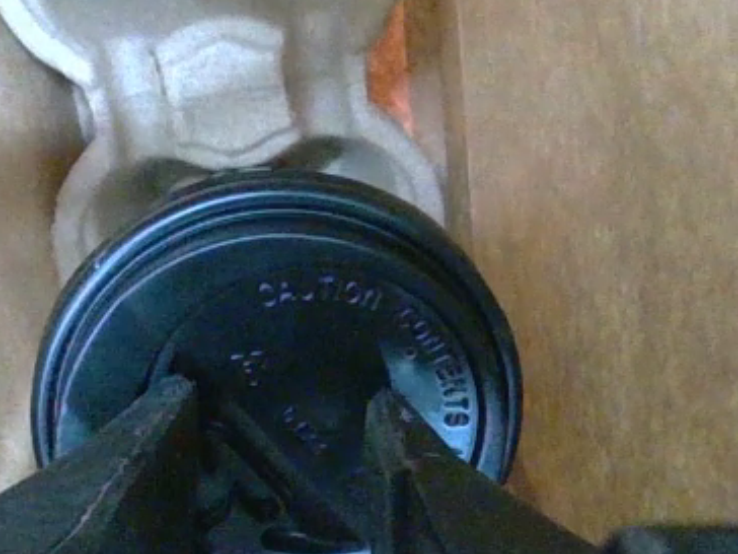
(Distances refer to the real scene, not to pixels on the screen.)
From point (169,364) to point (106,380) it is one centimetre.
In camera coordinates, point (169,364) has a depth of fifteen centimetres.
The distance from the camera to point (410,250) is fifteen centimetres.
